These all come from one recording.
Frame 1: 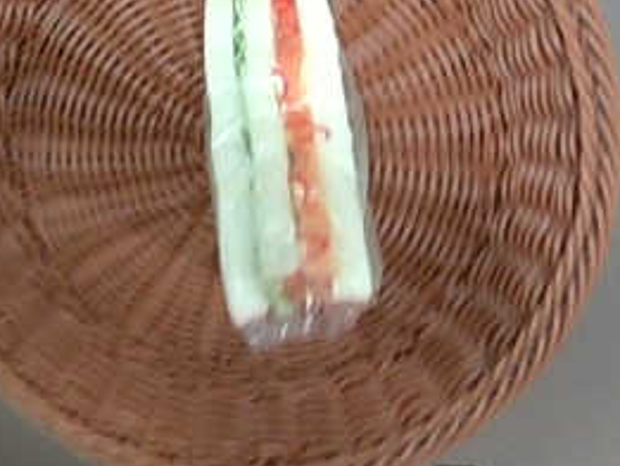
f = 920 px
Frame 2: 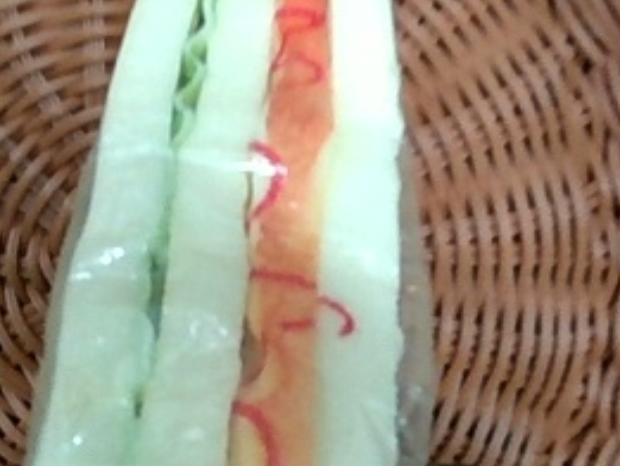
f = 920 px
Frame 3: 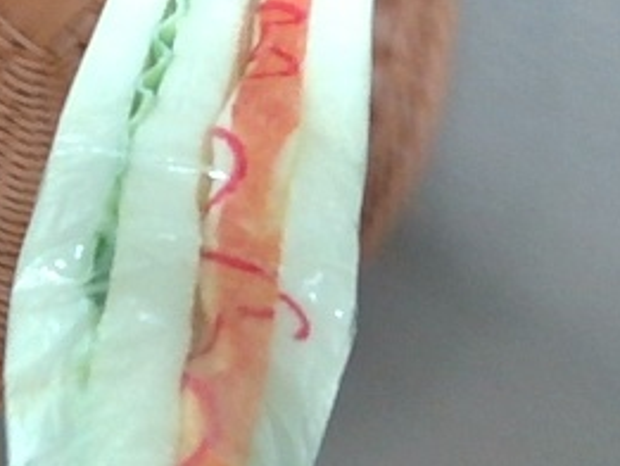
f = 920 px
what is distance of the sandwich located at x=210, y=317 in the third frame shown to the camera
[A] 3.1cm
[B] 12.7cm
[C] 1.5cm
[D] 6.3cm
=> [B]
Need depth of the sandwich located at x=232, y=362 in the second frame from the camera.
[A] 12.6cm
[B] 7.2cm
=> [A]
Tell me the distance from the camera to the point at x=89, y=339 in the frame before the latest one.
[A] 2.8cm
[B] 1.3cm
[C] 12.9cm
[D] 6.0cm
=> [C]
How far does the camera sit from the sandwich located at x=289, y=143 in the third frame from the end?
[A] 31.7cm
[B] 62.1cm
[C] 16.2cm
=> [A]
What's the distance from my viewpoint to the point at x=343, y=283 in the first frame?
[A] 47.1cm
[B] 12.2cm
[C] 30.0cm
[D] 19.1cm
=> [C]
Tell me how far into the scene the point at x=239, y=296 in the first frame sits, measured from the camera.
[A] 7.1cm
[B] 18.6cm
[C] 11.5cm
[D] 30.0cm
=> [D]
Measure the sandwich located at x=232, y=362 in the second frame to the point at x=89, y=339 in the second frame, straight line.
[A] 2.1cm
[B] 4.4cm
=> [A]
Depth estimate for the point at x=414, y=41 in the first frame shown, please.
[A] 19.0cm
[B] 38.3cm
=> [B]
